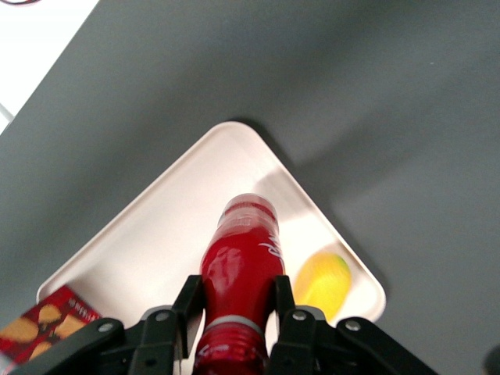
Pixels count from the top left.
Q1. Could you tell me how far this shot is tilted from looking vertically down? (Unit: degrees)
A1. 17

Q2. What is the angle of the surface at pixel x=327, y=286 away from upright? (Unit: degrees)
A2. 75

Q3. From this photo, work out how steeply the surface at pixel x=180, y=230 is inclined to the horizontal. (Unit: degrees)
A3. 1

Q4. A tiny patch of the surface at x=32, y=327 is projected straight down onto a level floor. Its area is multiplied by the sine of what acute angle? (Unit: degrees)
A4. 14

